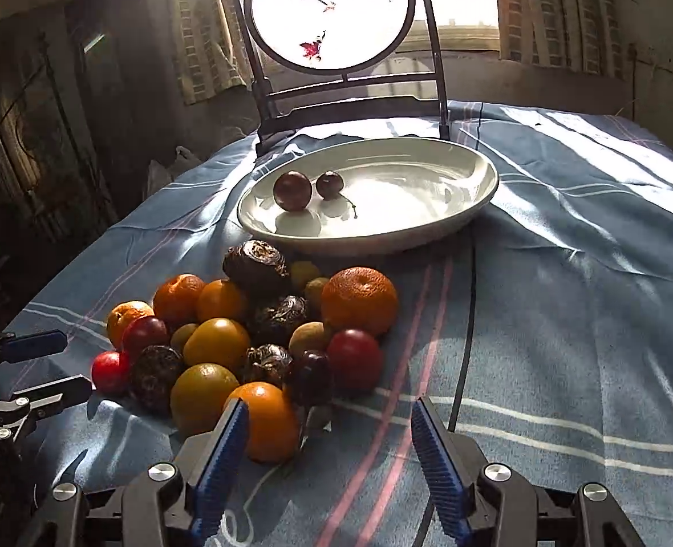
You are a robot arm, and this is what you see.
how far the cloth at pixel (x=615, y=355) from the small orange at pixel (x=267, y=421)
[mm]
The distance is about 192mm.
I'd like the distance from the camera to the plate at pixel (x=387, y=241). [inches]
Maybe 9.4in.
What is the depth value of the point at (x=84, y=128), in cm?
Looks like 157.7cm.
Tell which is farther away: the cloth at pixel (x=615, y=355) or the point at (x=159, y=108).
Probably the point at (x=159, y=108).
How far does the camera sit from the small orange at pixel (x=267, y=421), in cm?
Estimated at 13.8cm.
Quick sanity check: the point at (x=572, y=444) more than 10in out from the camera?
no
